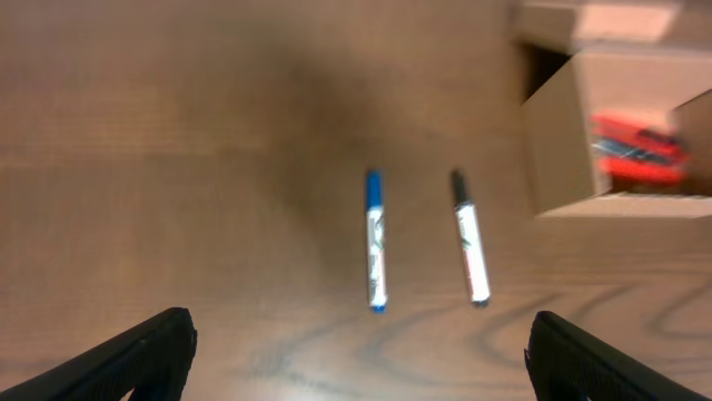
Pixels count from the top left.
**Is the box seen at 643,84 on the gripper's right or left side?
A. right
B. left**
A

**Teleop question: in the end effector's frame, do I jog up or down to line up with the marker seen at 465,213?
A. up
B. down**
B

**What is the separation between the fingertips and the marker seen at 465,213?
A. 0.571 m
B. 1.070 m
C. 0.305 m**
C

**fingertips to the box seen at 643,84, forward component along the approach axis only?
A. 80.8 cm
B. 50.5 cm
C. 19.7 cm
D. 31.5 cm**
D

